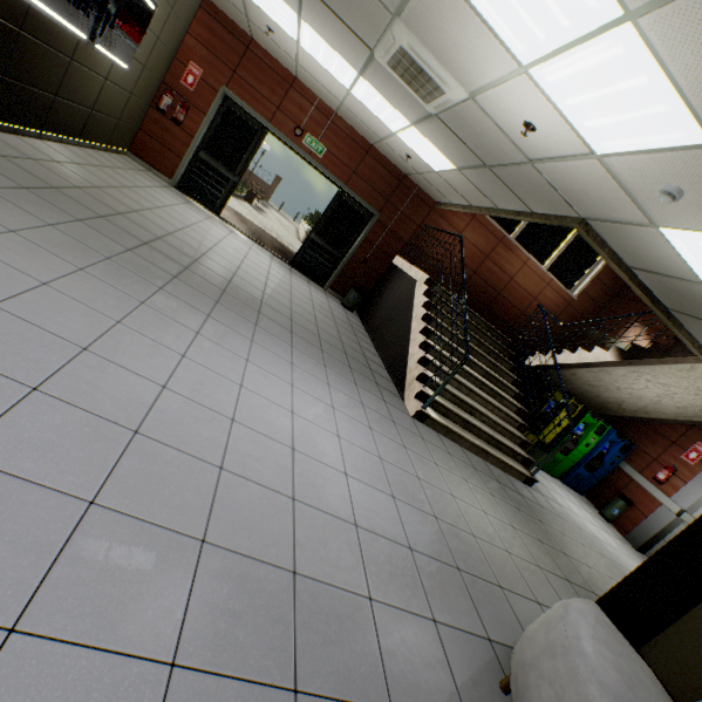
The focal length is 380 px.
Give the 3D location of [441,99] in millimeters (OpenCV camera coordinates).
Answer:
(999, -2781, 4143)

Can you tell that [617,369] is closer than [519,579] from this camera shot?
No

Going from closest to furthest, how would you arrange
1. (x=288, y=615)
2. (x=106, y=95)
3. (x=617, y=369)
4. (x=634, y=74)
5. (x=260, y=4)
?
1. (x=288, y=615)
2. (x=634, y=74)
3. (x=260, y=4)
4. (x=106, y=95)
5. (x=617, y=369)

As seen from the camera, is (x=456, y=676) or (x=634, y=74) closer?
(x=456, y=676)

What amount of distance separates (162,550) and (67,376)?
43.9 inches

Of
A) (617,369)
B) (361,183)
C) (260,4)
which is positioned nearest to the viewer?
(260,4)

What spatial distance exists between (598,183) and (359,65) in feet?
11.3

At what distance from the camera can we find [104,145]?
22.2 feet

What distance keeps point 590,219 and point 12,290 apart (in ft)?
18.1

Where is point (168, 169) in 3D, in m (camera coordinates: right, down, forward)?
(-3.88, -3.86, 7.98)

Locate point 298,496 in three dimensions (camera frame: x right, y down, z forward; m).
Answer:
(-0.34, 0.94, 2.42)

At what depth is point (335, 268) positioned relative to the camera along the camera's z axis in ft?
31.4

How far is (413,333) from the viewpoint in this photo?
658cm

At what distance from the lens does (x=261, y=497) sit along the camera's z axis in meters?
2.21

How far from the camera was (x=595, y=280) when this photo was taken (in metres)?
10.6

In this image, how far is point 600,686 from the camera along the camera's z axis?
5.51 ft

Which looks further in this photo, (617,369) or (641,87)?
(617,369)

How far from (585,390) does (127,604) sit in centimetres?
929

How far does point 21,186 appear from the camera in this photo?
3.57 m

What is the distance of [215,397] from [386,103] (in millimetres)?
5137

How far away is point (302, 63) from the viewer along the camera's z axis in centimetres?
658

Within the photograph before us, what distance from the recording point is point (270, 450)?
2629 millimetres

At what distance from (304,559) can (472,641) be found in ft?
4.12
